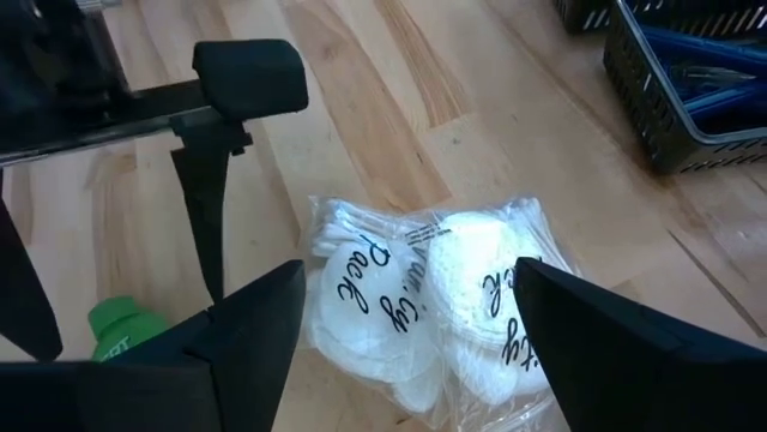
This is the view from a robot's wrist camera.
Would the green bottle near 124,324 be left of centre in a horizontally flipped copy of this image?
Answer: no
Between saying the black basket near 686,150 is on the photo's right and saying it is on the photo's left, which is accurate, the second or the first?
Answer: the first
